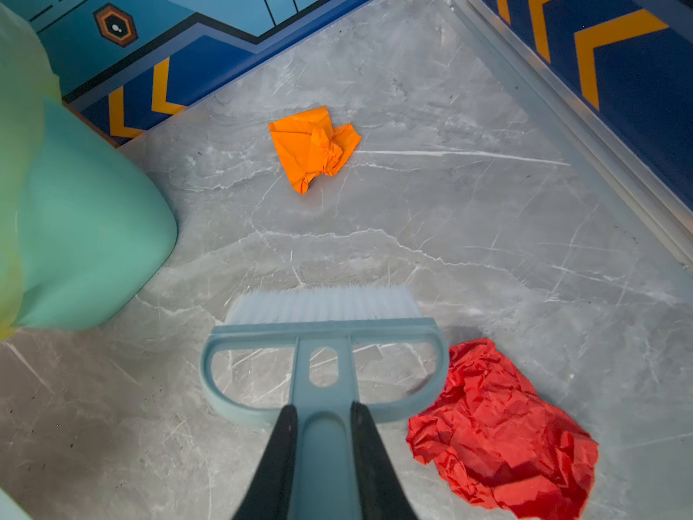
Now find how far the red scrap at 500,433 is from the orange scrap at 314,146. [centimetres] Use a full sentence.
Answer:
The segment joining the orange scrap at 314,146 and the red scrap at 500,433 has a length of 29.7 centimetres.
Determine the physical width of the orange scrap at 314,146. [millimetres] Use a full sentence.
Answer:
The estimated width of the orange scrap at 314,146 is 95 millimetres.
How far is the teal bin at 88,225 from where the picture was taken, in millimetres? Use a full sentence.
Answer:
The range from the camera to the teal bin at 88,225 is 271 millimetres.
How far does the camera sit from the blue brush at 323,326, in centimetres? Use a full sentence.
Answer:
The blue brush at 323,326 sits 12.2 centimetres from the camera.
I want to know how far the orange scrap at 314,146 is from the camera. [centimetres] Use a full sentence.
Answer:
The camera is separated from the orange scrap at 314,146 by 33.3 centimetres.
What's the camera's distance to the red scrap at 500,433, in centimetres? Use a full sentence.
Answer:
From the lens, the red scrap at 500,433 is about 20.4 centimetres away.
